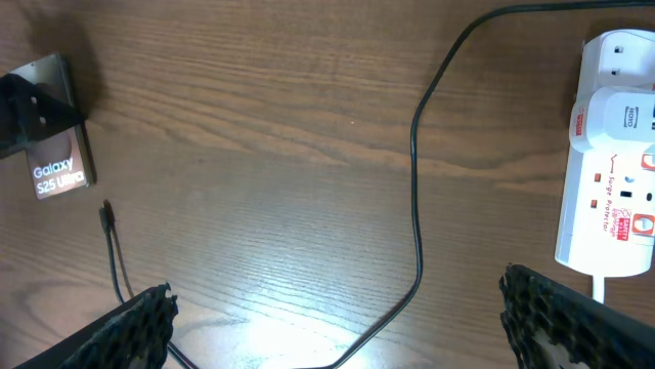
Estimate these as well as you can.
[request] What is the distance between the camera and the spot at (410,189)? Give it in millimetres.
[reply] approximately 326 millimetres
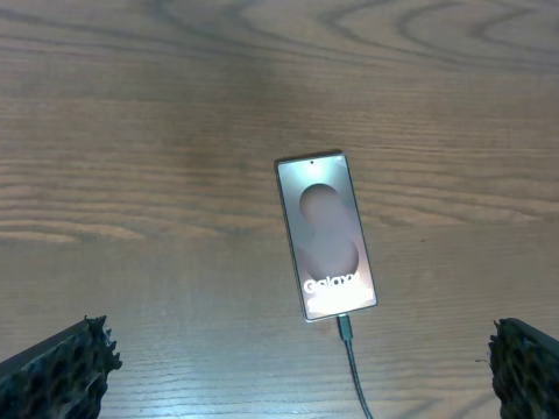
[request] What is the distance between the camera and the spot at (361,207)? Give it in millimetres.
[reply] approximately 403 millimetres
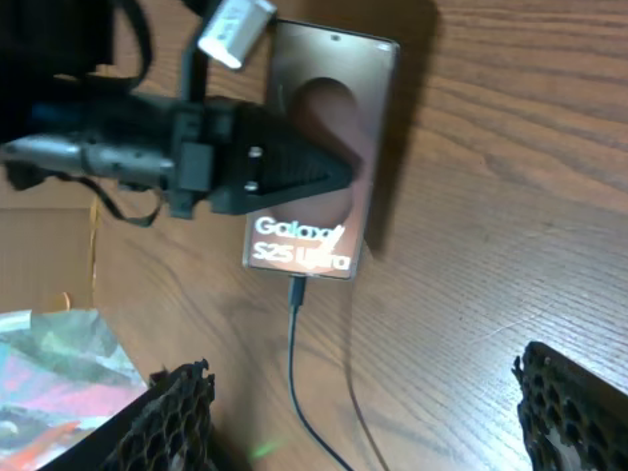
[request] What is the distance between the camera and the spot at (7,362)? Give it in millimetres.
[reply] approximately 866 millimetres
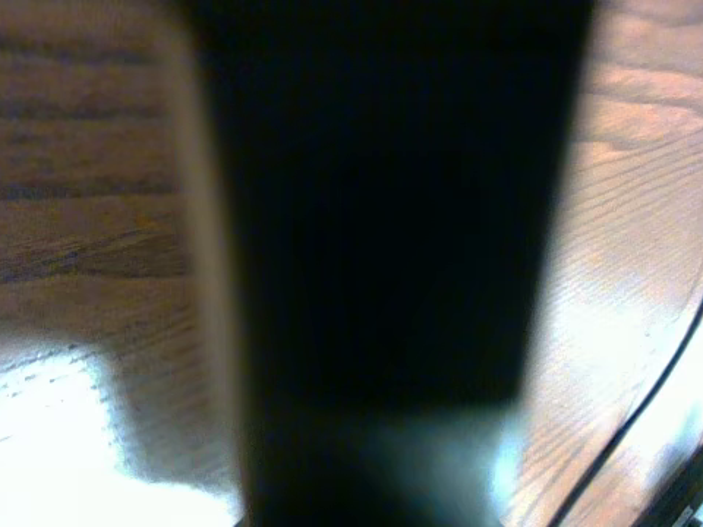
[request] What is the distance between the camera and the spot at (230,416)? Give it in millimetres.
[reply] approximately 125 millimetres
